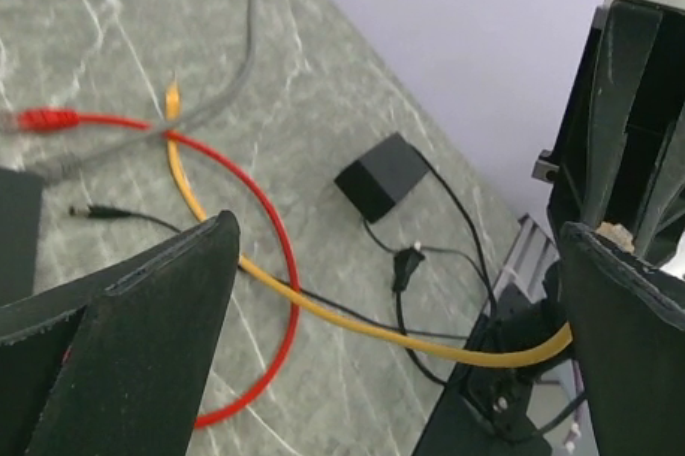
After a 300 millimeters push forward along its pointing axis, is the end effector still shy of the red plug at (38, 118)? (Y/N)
N

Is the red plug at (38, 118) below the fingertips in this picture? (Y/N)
N

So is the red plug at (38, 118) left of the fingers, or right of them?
left

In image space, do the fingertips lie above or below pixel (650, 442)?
above

